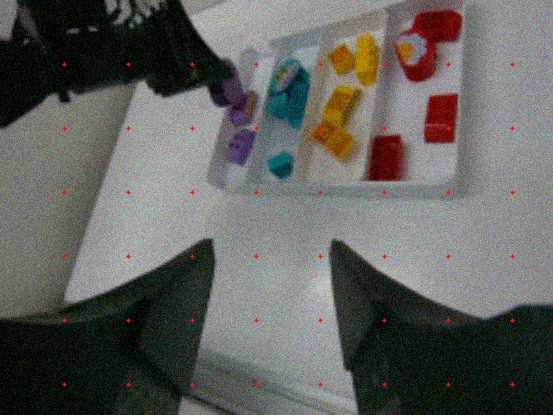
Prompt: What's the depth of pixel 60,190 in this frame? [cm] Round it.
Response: 75

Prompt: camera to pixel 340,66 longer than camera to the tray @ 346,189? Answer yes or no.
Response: yes

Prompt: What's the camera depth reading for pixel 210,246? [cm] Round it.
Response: 15

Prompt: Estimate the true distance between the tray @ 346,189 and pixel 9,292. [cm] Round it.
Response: 70

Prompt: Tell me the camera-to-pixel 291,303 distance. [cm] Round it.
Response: 43

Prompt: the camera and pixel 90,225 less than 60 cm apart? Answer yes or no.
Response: no

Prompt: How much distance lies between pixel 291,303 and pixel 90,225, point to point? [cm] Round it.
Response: 54

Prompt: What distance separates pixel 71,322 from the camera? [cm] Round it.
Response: 6

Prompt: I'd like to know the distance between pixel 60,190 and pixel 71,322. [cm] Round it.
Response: 83

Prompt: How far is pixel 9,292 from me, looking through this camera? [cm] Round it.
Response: 67

